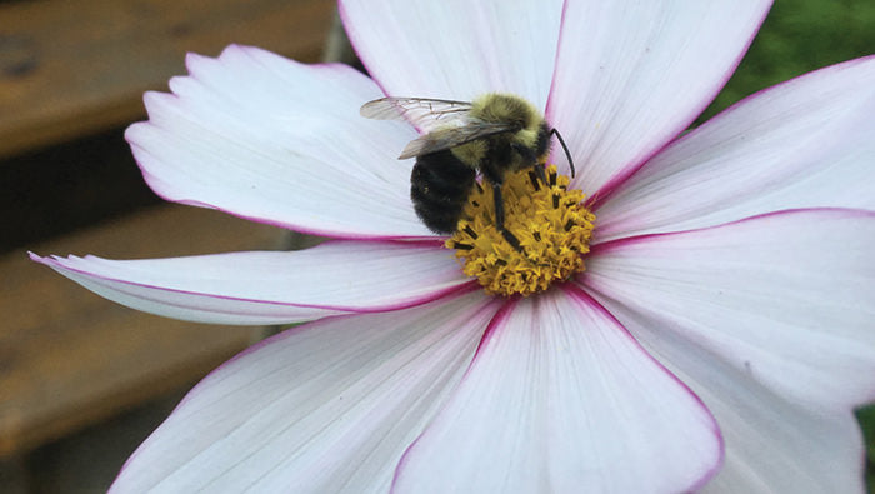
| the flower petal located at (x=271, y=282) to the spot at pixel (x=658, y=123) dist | 35 mm |
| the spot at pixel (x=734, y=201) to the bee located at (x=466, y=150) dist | 24 mm |
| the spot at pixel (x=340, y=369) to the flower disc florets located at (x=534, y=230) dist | 21 mm |
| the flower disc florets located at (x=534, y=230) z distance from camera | 132 mm |
